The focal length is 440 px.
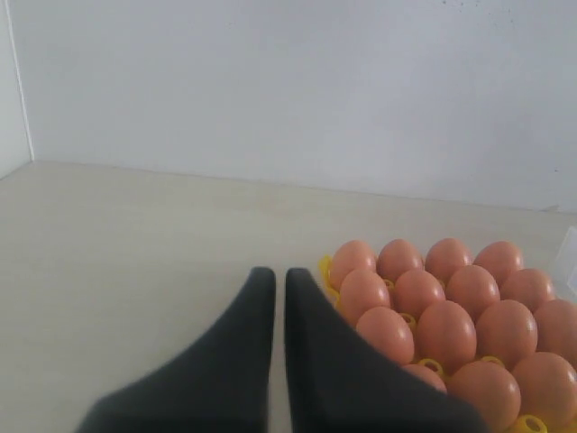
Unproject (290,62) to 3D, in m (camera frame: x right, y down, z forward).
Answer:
(0.006, -0.189, 0.628)

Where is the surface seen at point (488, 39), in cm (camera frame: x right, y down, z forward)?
(27.1, -21.1, 60.3)

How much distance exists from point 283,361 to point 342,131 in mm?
395

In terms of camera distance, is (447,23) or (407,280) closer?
(407,280)

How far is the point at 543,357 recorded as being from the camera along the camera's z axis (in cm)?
31.9

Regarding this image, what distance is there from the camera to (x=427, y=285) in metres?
0.384

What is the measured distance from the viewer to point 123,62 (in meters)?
0.634

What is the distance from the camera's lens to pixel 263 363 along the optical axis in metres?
0.071

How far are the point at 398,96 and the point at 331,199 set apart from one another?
0.182 metres

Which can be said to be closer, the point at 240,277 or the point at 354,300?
the point at 354,300

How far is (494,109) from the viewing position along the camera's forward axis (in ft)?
2.138

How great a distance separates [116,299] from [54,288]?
6.4 cm

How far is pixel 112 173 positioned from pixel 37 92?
6.11 inches

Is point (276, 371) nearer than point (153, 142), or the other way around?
point (276, 371)

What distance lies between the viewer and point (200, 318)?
407 mm

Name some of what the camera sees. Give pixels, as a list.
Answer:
- tray (528,424)

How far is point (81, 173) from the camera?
694 mm

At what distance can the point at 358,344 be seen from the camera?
7.8cm
